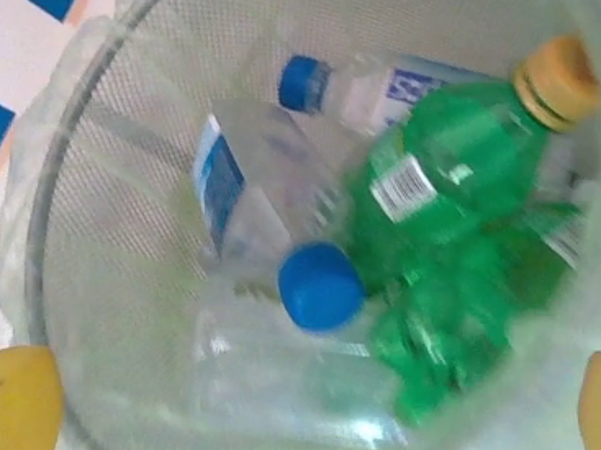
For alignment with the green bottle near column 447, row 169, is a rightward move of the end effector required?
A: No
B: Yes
B: Yes
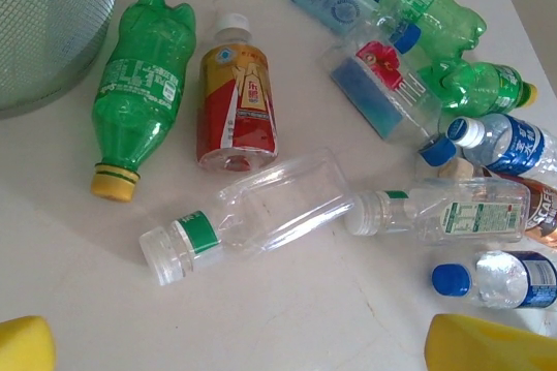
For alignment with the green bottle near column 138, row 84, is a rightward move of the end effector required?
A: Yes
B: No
B: No
